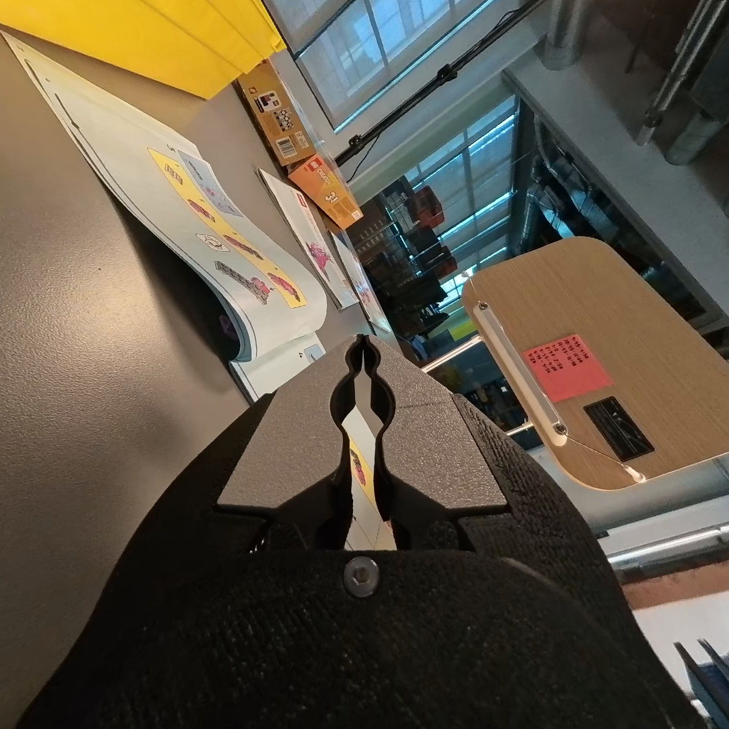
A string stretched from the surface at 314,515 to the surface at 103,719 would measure 0.040 m.
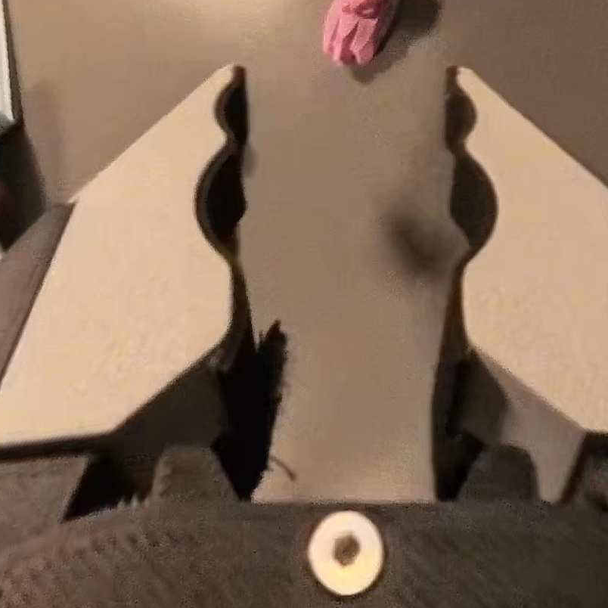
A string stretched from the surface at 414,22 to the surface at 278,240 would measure 0.071 m.
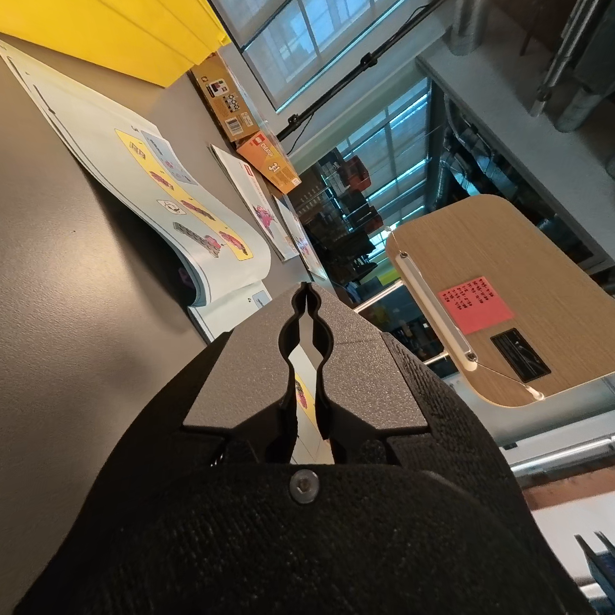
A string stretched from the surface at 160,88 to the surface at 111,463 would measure 0.432 m.
